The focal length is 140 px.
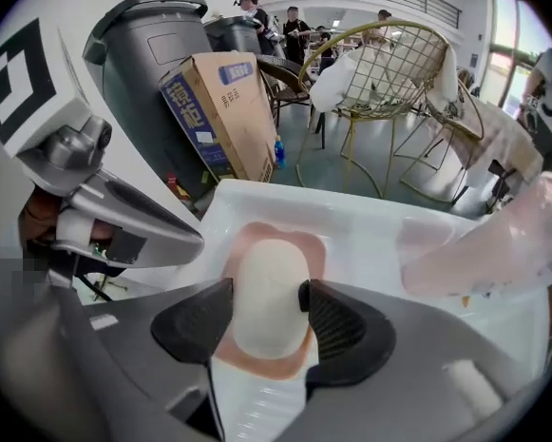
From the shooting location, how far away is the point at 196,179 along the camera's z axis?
2.105 feet

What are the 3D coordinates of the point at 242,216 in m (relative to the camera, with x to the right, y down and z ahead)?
(-0.037, -0.005, 0.156)

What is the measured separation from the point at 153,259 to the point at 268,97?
43.93 inches

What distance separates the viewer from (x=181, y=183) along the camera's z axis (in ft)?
2.02

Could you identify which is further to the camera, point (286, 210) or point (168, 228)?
point (286, 210)

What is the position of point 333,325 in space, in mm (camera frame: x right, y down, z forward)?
(32, 57, 66)

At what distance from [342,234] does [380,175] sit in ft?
3.23

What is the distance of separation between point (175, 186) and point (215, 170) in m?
0.26

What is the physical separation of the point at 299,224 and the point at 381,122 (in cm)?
190.9

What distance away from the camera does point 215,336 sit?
0.242 feet

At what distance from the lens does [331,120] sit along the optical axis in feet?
4.23

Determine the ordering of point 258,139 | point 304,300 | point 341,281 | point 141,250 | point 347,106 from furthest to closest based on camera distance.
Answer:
point 258,139
point 347,106
point 341,281
point 304,300
point 141,250

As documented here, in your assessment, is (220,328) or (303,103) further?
(303,103)

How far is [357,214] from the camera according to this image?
12.7cm

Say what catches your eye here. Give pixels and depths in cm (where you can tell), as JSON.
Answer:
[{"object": "pink translucent bottle", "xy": [496, 240]}, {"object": "cardboard box", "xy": [221, 114], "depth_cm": 36.9}, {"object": "grey bin", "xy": [153, 46]}, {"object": "pink soap dish", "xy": [245, 240], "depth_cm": 14.2}]

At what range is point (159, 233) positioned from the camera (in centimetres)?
7.4

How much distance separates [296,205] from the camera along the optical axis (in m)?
0.14

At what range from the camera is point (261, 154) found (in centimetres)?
72.6
